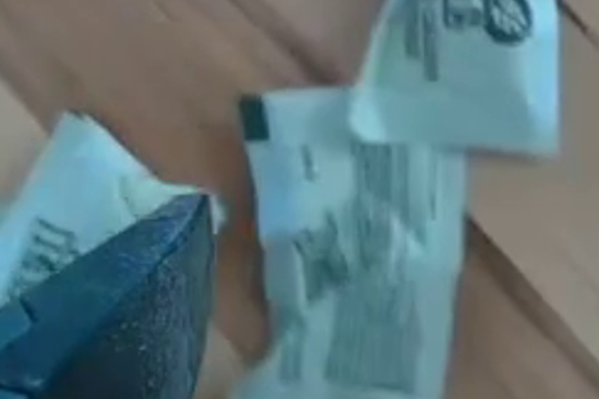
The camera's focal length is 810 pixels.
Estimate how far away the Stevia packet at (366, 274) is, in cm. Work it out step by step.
Physical size ≈ 3.1 cm
Edges: (262, 271), (459, 277)
Size in the image = √((459 − 262)² + (277 − 271)²) = 197 px
Distance from the camera = focal length × physical size / size in the image = 810 × 3.1 / 197 = 12.7 cm
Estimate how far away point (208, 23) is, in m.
0.126
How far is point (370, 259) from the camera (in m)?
0.127
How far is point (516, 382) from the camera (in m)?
0.128
